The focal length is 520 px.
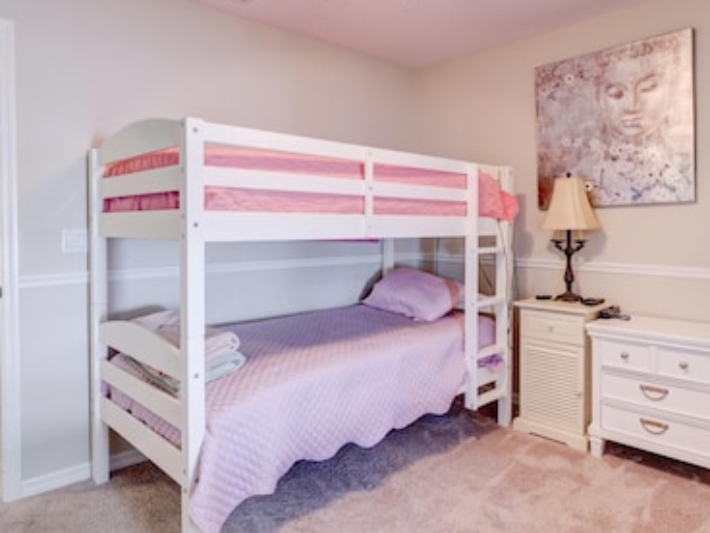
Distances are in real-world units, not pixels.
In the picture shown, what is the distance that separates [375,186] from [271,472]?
47.9 inches

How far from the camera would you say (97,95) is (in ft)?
8.55

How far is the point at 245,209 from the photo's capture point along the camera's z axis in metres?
1.89

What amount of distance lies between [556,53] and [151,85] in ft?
7.69

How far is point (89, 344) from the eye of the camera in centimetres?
263

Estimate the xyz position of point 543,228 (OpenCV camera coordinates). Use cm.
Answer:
(113, -23, 304)

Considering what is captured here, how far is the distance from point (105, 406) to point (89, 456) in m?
0.35

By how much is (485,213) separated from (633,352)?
104 centimetres

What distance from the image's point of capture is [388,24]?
122 inches

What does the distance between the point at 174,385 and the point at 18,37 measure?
1709 mm

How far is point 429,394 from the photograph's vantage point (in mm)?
2651

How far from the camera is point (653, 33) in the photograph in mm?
2646

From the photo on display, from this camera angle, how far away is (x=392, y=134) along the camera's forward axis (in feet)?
12.9

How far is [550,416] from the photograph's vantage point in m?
2.90

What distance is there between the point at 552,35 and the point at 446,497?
268cm

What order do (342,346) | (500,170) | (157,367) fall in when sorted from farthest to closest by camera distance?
(500,170)
(342,346)
(157,367)

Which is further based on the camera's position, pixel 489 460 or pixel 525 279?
pixel 525 279

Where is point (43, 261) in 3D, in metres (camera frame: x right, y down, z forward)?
(-1.40, -0.03, 2.52)

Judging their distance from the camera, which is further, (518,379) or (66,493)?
(518,379)

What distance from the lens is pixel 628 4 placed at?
106 inches

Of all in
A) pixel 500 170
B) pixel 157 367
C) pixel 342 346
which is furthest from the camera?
pixel 500 170

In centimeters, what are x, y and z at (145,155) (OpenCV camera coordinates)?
(-81, -44, 211)

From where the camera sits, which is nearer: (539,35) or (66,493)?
(66,493)
